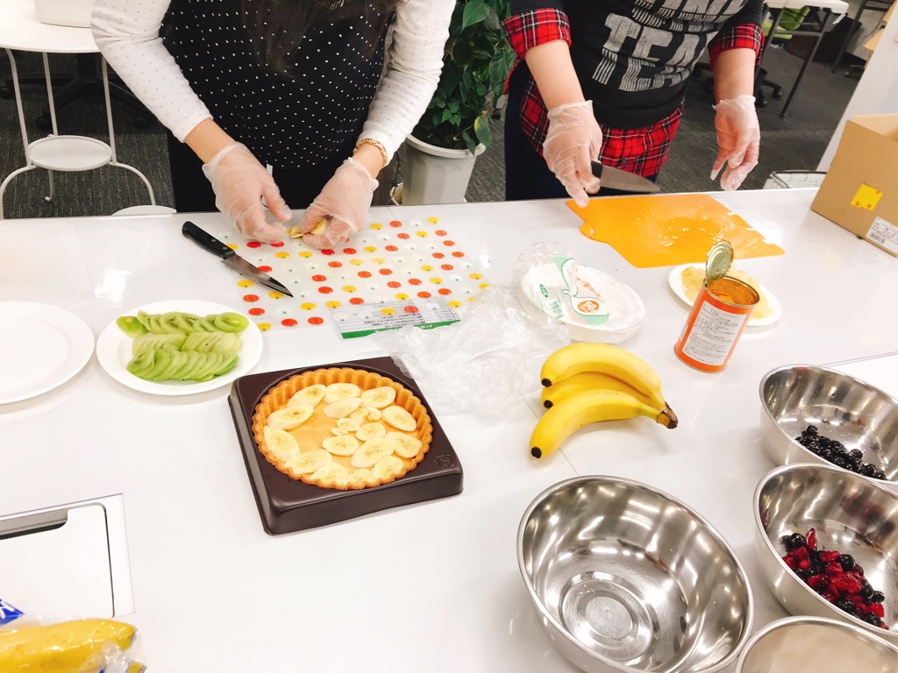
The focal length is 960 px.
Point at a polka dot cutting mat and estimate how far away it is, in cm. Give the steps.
Position in the image: (360, 279)
Edges: (236, 285), (481, 273)
Apparent size = sqrt((481 - 236)**2 + (285 - 273)**2) = 245 px
Real size ~ 31.0 cm
Distance from the camera = focal length * real size / apparent size = 960 * 31.0 / 245 = 121.5 cm
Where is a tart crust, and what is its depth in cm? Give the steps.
Position in the image: (326, 425)
Edges: (253, 421), (432, 435)
Apparent size = sqrt((432 - 253)**2 + (435 - 421)**2) = 180 px
Real size ~ 17.8 cm
Distance from the camera = focal length * real size / apparent size = 960 * 17.8 / 180 = 94.9 cm
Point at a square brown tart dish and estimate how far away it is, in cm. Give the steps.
Position in the image: (332, 502)
Edges: (242, 452), (461, 476)
Apparent size = sqrt((461 - 242)**2 + (476 - 452)**2) = 220 px
Real size ~ 20.5 cm
Distance from the camera = focal length * real size / apparent size = 960 * 20.5 / 220 = 89.5 cm
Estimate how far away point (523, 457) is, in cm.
99.0
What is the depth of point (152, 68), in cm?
116.6
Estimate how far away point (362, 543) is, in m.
0.874
